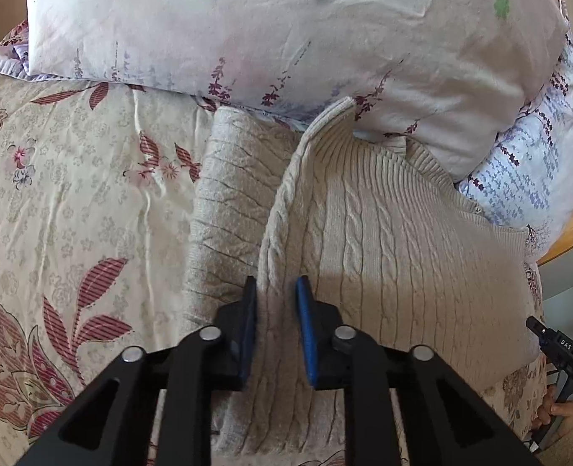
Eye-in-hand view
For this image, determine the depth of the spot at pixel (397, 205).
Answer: 18.3 centimetres
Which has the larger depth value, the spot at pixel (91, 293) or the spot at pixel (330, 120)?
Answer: the spot at pixel (330, 120)
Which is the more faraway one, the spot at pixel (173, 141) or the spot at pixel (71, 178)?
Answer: the spot at pixel (173, 141)
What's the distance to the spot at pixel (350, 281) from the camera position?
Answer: 13.8 centimetres
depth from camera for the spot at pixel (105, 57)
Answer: 11.1 centimetres
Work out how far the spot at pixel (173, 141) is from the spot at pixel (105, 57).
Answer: 8.6 centimetres
